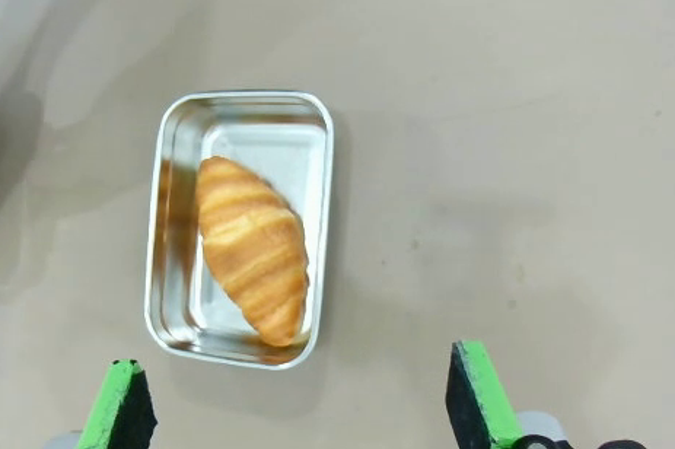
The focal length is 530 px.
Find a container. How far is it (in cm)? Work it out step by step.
Pixel: (277, 134)
Opposite edges: (228, 363), (248, 92)
Apparent size = sqrt((248 - 228)^2 + (363 - 92)^2) = 272 px
Actual size: about 19.1 cm
Distance from the camera = focal length * actual size / apparent size = 530 * 19.1 / 272 = 37.2 cm
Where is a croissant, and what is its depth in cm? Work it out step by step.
Pixel: (251, 231)
Opposite edges: (241, 165), (267, 342)
Apparent size = sqrt((267 - 241)^2 + (342 - 165)^2) = 179 px
Actual size: about 12.7 cm
Distance from the camera = focal length * actual size / apparent size = 530 * 12.7 / 179 = 37.6 cm
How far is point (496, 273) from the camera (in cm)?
35.0
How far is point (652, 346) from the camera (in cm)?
31.5
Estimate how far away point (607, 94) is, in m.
0.325
